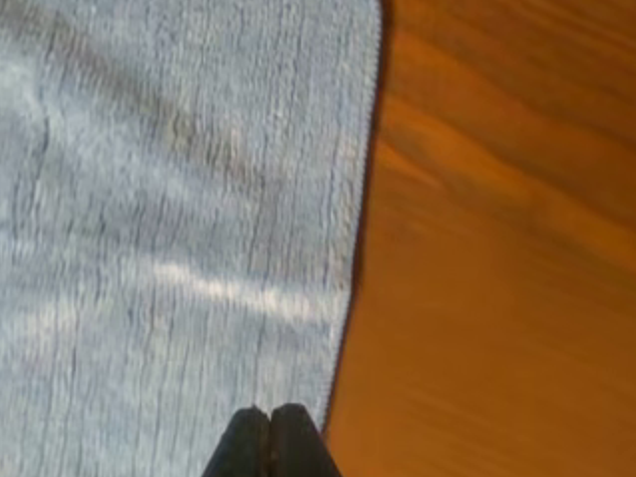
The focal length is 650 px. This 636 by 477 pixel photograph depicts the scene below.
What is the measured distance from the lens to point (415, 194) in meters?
0.268

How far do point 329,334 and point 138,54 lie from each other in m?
0.138

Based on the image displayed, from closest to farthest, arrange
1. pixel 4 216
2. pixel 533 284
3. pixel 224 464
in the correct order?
pixel 224 464
pixel 4 216
pixel 533 284

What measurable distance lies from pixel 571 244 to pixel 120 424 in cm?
19.8

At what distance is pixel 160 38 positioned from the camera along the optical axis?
25.5 centimetres

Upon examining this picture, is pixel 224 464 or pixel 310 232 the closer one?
pixel 224 464

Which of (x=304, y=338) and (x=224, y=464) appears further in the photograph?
(x=304, y=338)

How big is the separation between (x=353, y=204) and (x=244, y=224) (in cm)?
4.5

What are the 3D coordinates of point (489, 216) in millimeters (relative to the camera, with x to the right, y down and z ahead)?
(69, -9, 271)

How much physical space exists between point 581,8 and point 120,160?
19.7 centimetres

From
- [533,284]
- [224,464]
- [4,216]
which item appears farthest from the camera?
[533,284]

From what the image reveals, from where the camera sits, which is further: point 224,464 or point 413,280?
point 413,280

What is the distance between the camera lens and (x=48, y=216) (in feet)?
0.836

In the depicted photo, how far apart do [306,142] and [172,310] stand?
0.286 feet

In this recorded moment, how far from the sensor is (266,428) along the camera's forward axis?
3.34 inches

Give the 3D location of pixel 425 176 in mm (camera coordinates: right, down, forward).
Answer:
(43, -25, 268)

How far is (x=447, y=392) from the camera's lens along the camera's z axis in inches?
10.72

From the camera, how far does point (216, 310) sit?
0.263 metres

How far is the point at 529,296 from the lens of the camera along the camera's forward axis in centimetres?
27.3

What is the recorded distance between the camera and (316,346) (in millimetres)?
267

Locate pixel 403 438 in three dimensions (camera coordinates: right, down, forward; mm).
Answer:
(34, 81, 272)

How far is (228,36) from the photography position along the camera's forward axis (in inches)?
10.15

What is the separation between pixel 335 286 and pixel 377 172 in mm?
49
